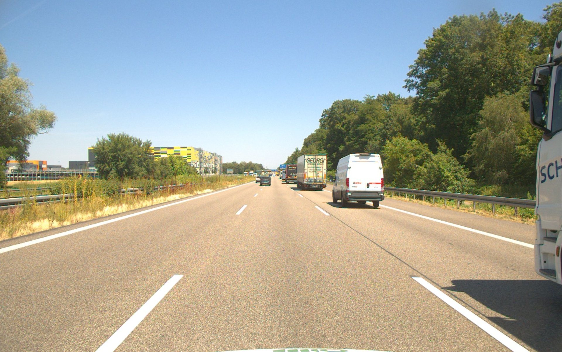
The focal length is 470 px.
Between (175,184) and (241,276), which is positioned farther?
(175,184)

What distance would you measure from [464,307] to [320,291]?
6.19 ft

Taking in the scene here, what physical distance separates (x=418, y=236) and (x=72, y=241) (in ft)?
28.9

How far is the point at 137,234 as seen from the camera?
1281cm

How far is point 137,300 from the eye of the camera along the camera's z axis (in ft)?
19.5

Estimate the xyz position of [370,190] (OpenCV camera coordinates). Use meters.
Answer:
(4.07, 0.80, 22.82)

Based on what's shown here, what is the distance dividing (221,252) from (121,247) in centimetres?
228

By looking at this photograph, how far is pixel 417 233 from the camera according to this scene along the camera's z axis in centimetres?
1337

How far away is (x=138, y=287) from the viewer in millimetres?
6632

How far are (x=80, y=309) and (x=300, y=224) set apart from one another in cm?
1081

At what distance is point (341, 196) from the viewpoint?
84.2 feet

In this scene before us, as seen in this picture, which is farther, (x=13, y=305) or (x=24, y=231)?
(x=24, y=231)

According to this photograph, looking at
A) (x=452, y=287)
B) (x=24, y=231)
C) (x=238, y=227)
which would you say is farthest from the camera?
(x=238, y=227)

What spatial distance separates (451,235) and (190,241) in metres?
7.11

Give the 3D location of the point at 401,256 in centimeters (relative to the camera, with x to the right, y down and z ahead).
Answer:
(232, 158, 946)

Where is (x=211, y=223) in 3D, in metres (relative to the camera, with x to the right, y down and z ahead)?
(-2.48, 1.61, 15.79)

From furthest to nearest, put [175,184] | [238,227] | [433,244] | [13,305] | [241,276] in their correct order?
[175,184] > [238,227] > [433,244] > [241,276] > [13,305]

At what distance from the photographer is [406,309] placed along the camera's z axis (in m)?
5.74

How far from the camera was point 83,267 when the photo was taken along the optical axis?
805 cm

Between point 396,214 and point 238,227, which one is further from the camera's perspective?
point 396,214

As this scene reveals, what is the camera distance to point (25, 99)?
190 feet

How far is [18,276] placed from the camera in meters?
7.36

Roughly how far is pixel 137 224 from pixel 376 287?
34.4 ft
